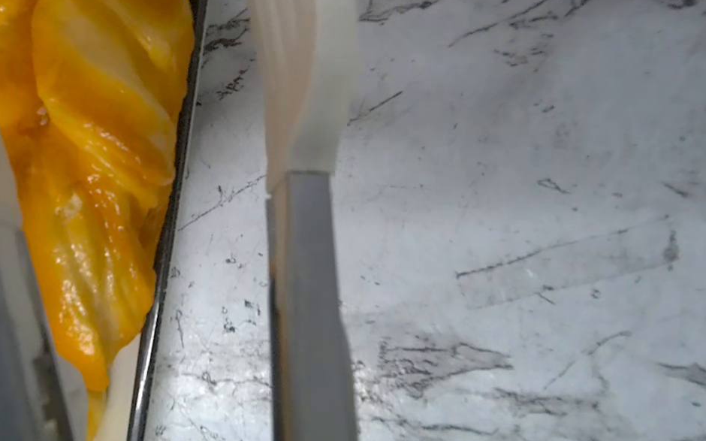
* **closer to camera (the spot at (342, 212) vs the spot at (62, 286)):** the spot at (62, 286)
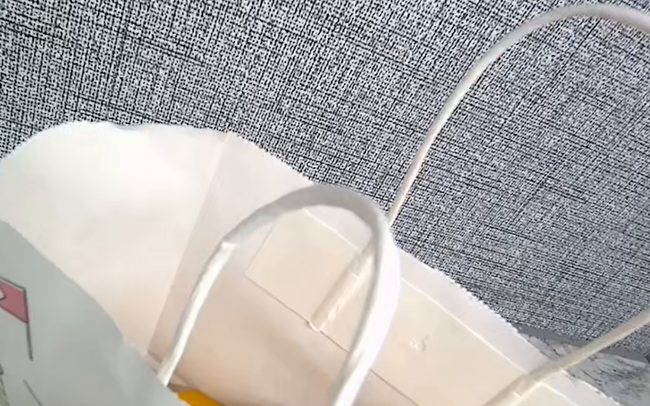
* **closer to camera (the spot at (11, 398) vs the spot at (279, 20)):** the spot at (11, 398)
